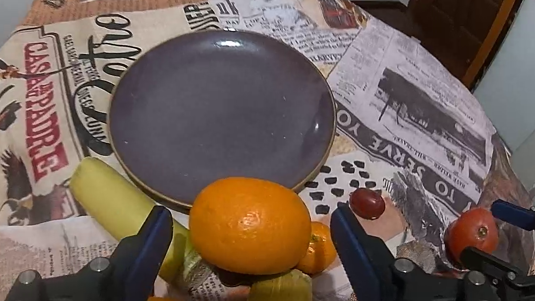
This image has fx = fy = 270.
Say someone nudges the tomato located at x=476, y=228 straight toward the middle of the picture. Would it slide right or left?

Left

If this photo were printed across a two-page spread, which page would the yellow-green fruit located at x=108, y=196 be on, left or right?

Left

Using clock directions with 12 straight ahead, is the yellow-green fruit located at x=108, y=196 nearer 3 o'clock or 9 o'clock for someone in front of the camera facing it?

3 o'clock

Which side of the large orange located at x=247, y=224 is the inner side, facing the tomato located at x=476, y=228, in the image, right or left?

Right

